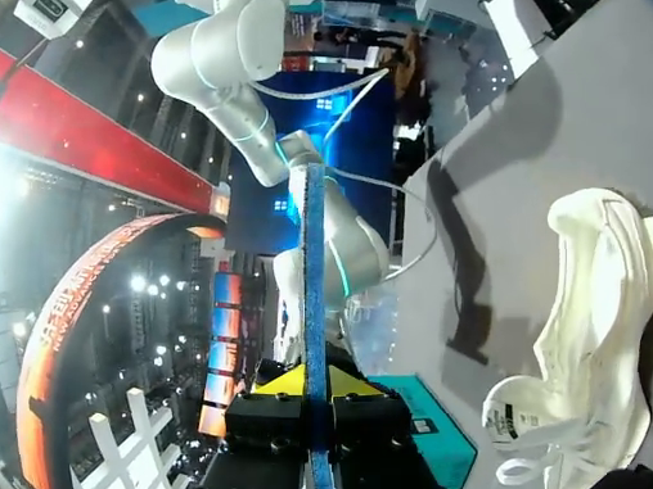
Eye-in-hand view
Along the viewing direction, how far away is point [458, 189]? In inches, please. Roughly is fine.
~21 inches

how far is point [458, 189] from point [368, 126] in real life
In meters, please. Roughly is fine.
~2.01 meters

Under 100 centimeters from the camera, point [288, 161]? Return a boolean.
true

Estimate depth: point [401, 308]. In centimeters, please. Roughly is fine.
~88 centimeters

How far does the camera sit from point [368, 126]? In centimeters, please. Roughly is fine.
~230 centimeters

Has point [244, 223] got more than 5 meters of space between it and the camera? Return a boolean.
false

